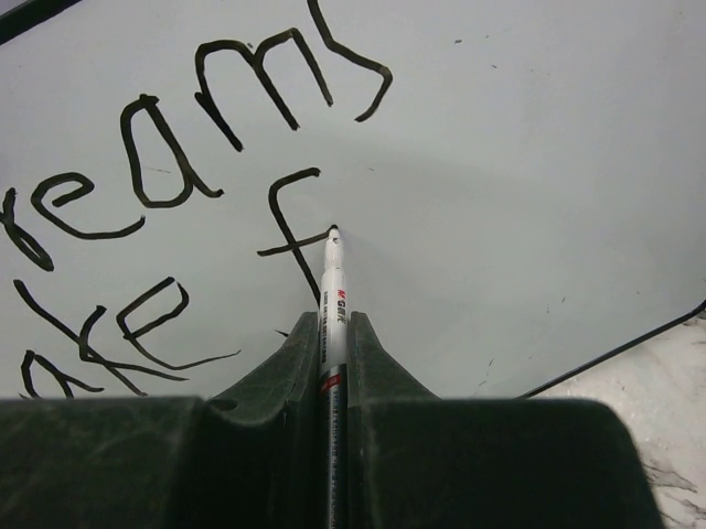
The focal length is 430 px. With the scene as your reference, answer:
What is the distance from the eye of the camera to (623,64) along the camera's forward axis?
0.177m

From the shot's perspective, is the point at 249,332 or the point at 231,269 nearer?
the point at 231,269

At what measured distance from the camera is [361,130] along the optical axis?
166mm

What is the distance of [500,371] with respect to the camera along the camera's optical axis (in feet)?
0.883

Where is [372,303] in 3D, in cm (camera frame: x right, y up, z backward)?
(0.8, -1.8, -21.4)

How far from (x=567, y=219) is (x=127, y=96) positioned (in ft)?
0.651

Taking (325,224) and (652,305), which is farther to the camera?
(652,305)

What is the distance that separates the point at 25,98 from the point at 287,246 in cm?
10.1

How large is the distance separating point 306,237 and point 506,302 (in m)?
0.120

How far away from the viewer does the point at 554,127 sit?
0.607 ft

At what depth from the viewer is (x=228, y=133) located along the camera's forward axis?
155 millimetres

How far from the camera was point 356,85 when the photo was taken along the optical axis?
0.514 feet

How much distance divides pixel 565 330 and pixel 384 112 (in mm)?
182

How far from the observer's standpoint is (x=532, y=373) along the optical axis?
27.8 cm

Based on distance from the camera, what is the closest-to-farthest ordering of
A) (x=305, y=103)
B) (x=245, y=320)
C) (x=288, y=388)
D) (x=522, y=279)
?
1. (x=288, y=388)
2. (x=305, y=103)
3. (x=245, y=320)
4. (x=522, y=279)

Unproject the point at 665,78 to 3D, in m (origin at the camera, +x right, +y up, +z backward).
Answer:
(0.134, 0.081, -0.185)

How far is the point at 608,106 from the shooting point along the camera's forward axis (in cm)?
18.6

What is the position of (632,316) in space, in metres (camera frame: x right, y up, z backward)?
(0.177, -0.032, -0.274)

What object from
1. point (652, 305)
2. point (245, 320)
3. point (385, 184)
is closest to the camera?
point (385, 184)

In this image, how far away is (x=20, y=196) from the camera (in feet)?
0.494

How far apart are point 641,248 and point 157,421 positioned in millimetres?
271

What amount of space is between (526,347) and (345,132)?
177 millimetres

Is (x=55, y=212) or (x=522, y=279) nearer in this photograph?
(x=55, y=212)
